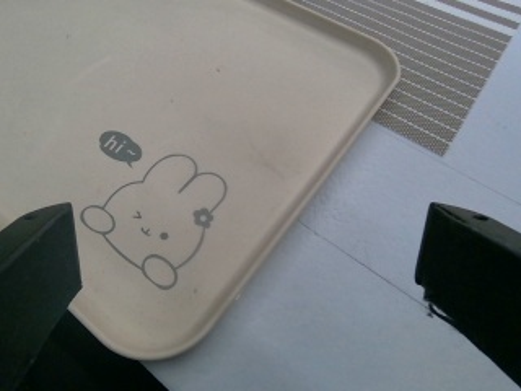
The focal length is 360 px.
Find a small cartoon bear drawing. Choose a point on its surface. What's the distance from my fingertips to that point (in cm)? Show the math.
Where the fingertips would meet: pixel (242, 215), depth: about 11.2 cm
Small cartoon bear drawing: pixel (153, 219), depth: about 19.9 cm
Ahead = object depth - fingertip depth = 19.9 - 11.2 = 8.7 cm
Right of the fingertips: about -4.3 cm
Down from the fingertips: about 0.7 cm
Distance = sqrt(ahead^2 + right^2 + down^2) = sqrt(8.7^2 + (-4.3)^2 + 0.7^2) = 9.7 cm
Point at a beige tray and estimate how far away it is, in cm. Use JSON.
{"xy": [170, 113], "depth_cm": 23.8}
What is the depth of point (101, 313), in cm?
17.3
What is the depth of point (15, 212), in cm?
20.1
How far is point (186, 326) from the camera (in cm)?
17.1
